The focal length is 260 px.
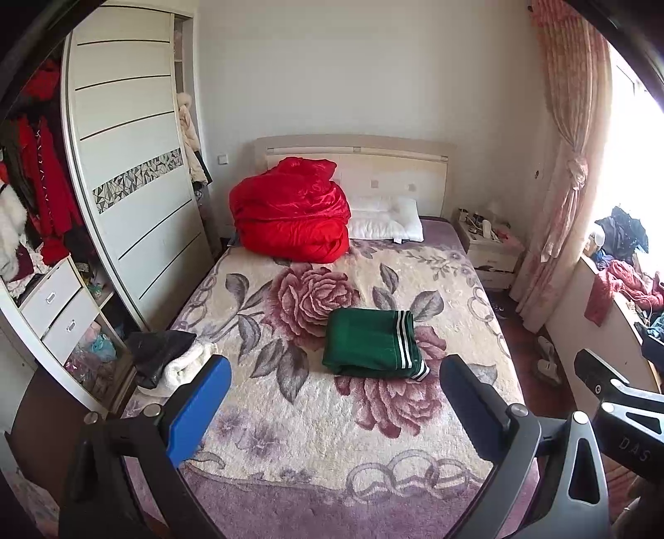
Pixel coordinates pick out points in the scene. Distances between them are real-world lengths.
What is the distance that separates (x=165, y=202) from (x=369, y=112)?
1.44 m

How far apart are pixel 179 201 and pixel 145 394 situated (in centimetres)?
129.9

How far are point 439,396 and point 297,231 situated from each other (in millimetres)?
952

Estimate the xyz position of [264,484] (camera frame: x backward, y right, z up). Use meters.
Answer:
(-0.471, -0.171, -0.518)

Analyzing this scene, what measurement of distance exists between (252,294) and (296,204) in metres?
0.51

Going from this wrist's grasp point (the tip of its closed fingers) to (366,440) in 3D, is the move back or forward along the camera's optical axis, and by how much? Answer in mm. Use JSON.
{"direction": "forward", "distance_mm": 442}

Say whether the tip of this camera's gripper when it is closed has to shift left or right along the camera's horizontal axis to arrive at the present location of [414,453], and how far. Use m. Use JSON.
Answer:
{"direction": "right", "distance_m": 0.216}

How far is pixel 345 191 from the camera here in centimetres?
170.5

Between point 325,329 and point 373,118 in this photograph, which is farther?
point 373,118

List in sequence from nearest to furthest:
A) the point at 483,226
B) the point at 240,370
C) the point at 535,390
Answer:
the point at 240,370 → the point at 535,390 → the point at 483,226

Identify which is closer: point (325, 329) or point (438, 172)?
point (325, 329)

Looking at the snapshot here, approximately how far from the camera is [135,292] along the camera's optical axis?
1.16 meters

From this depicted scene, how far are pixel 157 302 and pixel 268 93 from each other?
1572 mm

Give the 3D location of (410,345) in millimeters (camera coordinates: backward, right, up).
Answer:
(-772, 251, -216)

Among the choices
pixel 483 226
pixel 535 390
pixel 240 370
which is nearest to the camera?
pixel 240 370

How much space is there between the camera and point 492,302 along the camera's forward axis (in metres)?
1.68

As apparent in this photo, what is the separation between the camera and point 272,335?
2.929 feet

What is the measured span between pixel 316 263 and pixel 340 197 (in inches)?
15.94

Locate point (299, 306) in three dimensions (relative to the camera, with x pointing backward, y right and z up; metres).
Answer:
(-1.018, -0.134, -0.114)

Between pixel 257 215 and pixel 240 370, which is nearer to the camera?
pixel 240 370

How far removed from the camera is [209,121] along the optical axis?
147.7 centimetres

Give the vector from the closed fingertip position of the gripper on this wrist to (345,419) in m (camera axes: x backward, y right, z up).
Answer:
(-0.497, 0.036, -0.355)

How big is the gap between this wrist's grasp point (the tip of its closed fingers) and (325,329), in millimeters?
803

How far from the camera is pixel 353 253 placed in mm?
1346

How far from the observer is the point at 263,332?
0.91 m

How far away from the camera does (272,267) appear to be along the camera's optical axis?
1232mm

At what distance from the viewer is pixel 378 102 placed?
1.36m
